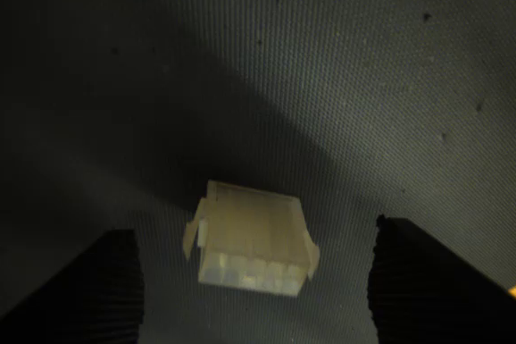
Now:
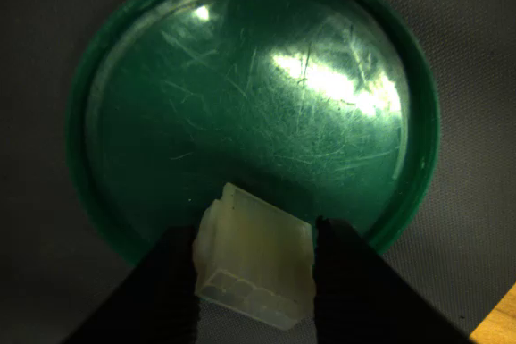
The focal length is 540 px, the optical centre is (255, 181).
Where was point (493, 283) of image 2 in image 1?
out of view
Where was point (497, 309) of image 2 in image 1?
out of view
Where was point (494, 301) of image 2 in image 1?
out of view
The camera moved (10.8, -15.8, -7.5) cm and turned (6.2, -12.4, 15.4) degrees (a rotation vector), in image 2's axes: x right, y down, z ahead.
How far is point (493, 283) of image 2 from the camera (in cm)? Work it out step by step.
Match in image 1: out of view, so can't triangulate
Estimated depth ≈ 19.0 cm
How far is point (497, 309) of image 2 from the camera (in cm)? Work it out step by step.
Match in image 1: out of view, so can't triangulate
Estimated depth ≈ 19.8 cm
